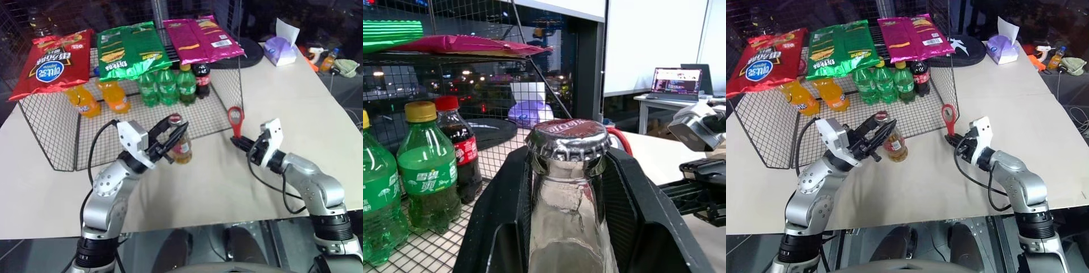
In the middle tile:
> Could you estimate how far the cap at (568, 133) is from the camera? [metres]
Approximately 0.07 m.
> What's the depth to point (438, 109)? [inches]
Maybe 12 in.
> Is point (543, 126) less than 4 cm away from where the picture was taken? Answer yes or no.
No
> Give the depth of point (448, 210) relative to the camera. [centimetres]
I'd say 28 cm.
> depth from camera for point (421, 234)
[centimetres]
Somewhere near 28 cm.
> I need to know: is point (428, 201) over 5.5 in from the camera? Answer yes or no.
Yes
